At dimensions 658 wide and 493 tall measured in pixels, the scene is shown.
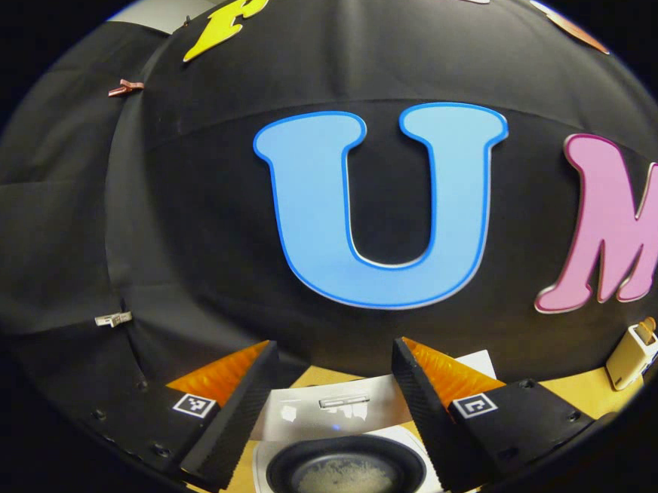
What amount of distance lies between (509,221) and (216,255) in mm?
505

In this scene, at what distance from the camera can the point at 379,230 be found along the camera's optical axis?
311 millimetres

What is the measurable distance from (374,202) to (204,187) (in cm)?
31.1

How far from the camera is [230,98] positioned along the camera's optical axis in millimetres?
316

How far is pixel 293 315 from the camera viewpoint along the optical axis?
17.41 inches

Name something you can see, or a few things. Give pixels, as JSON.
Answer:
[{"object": "lid", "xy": [337, 411]}]

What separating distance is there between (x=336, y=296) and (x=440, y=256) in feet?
0.556

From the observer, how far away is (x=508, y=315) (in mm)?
283

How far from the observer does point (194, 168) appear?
15.34 inches

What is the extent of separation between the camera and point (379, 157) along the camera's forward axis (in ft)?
0.908

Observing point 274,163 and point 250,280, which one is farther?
point 250,280

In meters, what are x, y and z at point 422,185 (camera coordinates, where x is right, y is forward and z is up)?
(0.114, 0.270, 0.084)

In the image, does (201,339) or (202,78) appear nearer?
(202,78)

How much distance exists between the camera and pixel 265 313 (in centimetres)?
47.2

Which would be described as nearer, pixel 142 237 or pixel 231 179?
pixel 231 179

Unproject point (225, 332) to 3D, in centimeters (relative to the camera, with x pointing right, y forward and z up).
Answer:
(-27.5, 56.5, -25.9)

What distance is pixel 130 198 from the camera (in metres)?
0.456

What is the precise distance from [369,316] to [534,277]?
26.8cm
